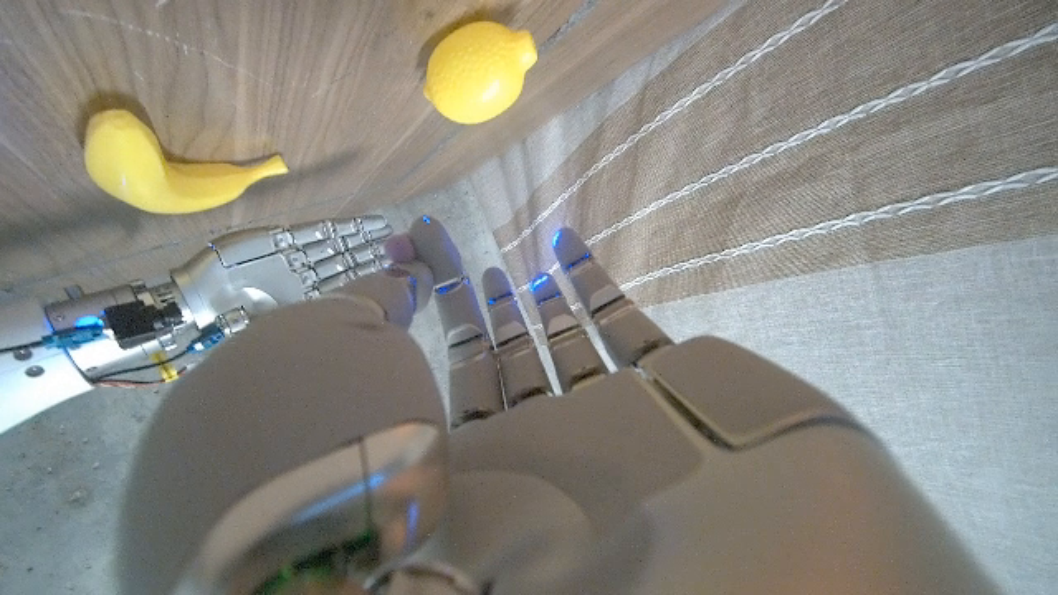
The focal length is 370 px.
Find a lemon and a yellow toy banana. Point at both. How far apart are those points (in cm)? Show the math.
Lemon: at (476, 71), depth ≈ 23.9 cm
Yellow toy banana: at (157, 164), depth ≈ 22.4 cm
Difference in the image plane ≈ 20.1 cm
Depth difference = 23.9 - 22.4 = 1.5 cm
Distance = sqrt(difference in the image plane^2 + depth difference^2) = sqrt(20.1^2 + 1.5^2) = 20.2 cm
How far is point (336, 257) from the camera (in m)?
0.371
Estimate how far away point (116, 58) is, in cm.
16.2
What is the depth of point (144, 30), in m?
0.155
